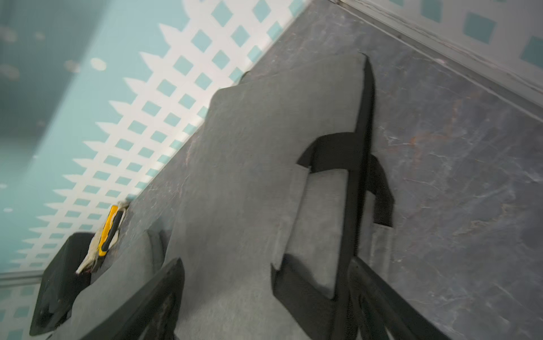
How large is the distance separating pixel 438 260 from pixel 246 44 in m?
0.46

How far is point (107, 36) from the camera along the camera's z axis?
1.091ft

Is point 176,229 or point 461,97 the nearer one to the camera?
point 461,97

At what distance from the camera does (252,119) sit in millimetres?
318

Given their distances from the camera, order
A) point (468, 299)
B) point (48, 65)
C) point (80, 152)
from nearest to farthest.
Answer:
point (468, 299), point (48, 65), point (80, 152)

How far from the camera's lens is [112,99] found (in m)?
0.40

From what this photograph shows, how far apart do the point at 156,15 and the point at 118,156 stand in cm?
33.5

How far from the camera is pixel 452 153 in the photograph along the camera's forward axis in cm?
18.4

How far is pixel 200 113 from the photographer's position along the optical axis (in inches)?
19.63

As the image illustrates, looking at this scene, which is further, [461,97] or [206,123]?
[206,123]

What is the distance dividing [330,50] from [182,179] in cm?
39.0

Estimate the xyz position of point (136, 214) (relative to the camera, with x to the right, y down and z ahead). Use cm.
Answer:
(-36.7, 12.5, 53.3)

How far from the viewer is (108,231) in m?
0.56

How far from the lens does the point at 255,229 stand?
24.9 centimetres

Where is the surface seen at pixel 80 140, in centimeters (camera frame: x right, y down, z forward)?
(-42.6, -5.5, 43.1)

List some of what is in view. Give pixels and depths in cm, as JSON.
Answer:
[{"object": "handle strap", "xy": [296, 291], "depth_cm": 19.7}]

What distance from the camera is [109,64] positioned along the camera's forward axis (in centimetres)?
36.0

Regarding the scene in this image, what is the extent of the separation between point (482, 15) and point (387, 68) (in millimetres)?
84
